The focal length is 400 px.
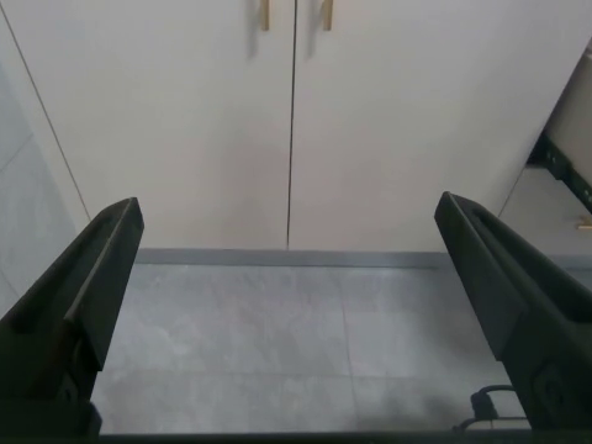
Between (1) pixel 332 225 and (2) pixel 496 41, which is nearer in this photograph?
(2) pixel 496 41

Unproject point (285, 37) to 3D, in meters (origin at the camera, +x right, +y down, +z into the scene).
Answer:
(-0.016, -0.242, 0.533)

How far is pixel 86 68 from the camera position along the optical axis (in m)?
0.55

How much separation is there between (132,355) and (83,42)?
1.867 ft

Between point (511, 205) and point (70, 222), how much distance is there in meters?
0.82

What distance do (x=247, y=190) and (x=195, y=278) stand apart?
0.31 metres

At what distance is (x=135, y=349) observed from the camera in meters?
0.78

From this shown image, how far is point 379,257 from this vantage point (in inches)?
36.93

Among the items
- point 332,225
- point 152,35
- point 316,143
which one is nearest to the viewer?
point 152,35

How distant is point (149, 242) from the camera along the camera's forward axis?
80.2 cm

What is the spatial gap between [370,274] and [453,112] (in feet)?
1.43

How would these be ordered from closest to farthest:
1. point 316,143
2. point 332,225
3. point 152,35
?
point 152,35, point 316,143, point 332,225

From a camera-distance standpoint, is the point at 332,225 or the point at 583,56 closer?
the point at 583,56

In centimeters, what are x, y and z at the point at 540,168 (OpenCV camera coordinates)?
(39.9, -8.8, 69.6)

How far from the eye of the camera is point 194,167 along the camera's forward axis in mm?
676

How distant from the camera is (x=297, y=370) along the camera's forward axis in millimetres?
770

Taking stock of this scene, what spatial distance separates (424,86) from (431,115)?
0.05 m

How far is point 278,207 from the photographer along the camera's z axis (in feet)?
2.45

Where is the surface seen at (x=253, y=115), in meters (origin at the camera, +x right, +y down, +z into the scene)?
(-0.067, -0.162, 0.613)

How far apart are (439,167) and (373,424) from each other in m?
0.46

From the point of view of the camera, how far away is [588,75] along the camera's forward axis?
0.58 metres

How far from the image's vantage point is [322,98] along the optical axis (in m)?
0.60
